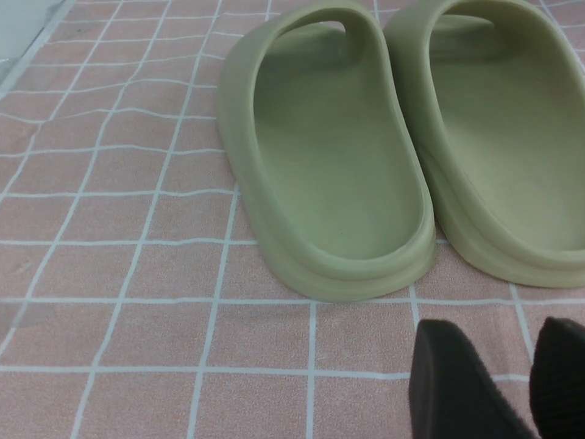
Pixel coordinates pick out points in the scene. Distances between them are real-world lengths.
Report the point-to-point distance between pixel <459, 168> and pixel <3, 416>. No need to be exact. Spell it out.
Twenty-two centimetres
I'd like the distance from the camera to pixel <3, 185>. No need to be exact. Spell it out.
Thirty-four centimetres
Camera-to-pixel <459, 168> range? No need to be exact. Spell it out.
Twenty-five centimetres
how much deeper in the frame is pixel <209, 292> than pixel <3, 416>
No need to be exact. Spell it out.
Four centimetres
